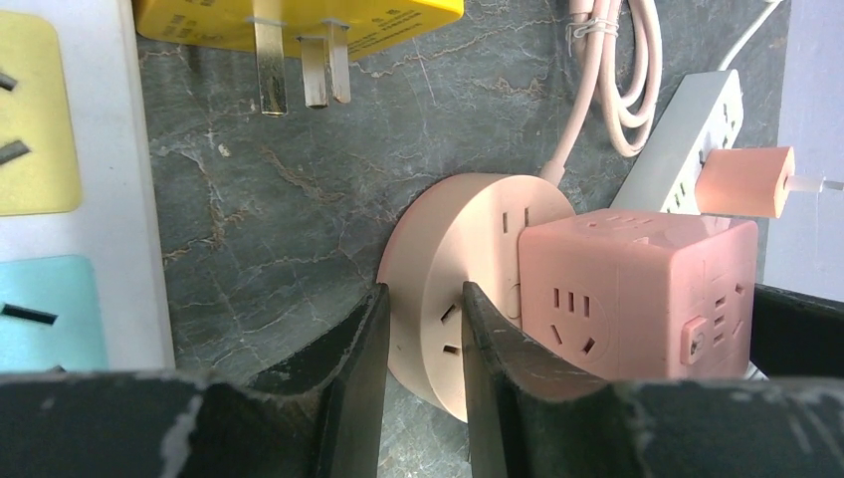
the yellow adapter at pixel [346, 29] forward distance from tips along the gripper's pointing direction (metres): 0.024
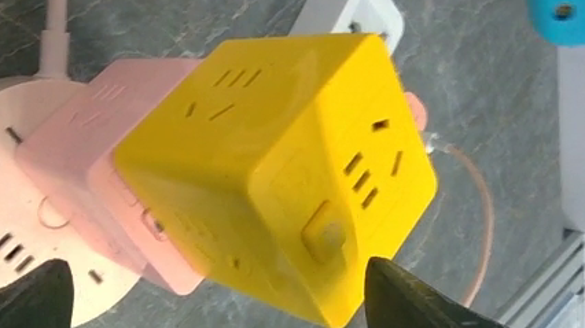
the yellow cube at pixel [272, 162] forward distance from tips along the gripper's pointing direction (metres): 0.010
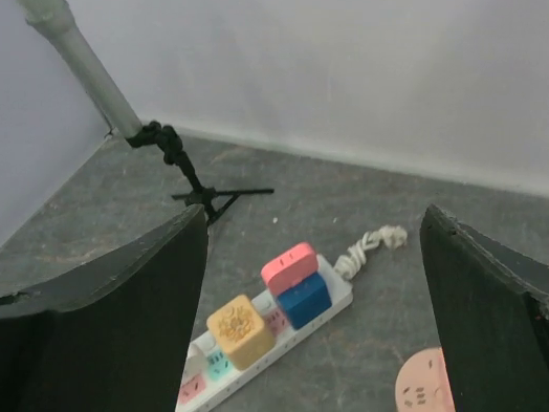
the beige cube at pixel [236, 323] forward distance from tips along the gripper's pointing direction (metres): 0.103
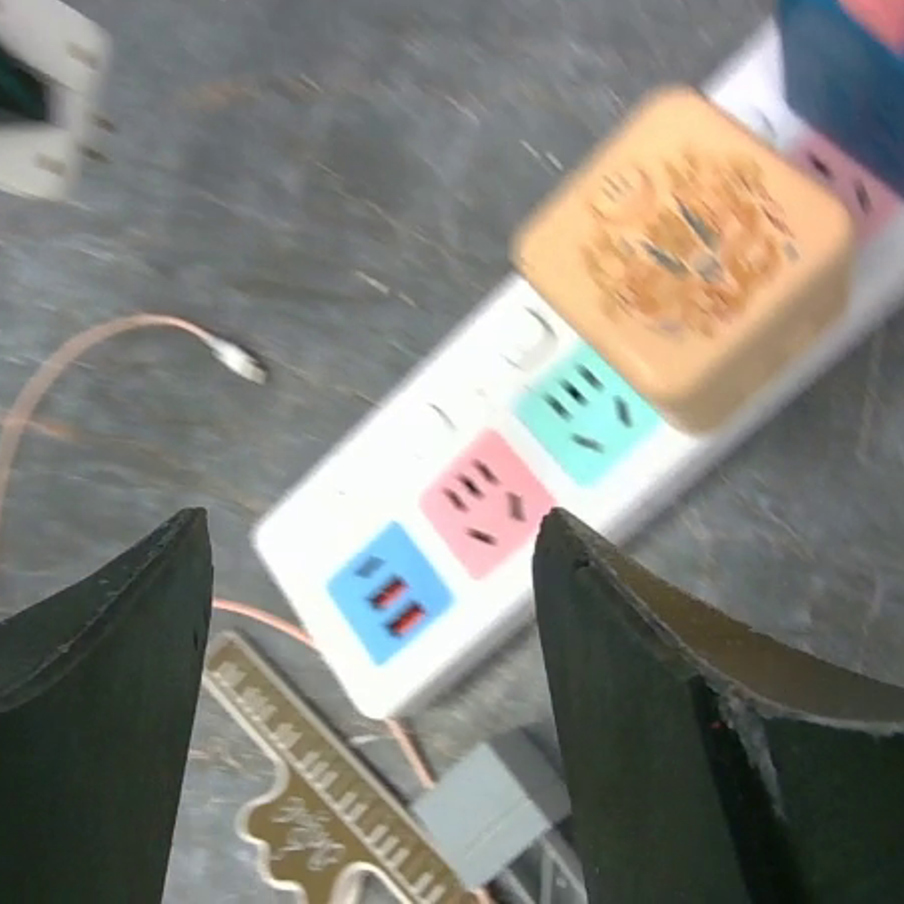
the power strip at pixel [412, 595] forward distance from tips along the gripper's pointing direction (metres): 0.046
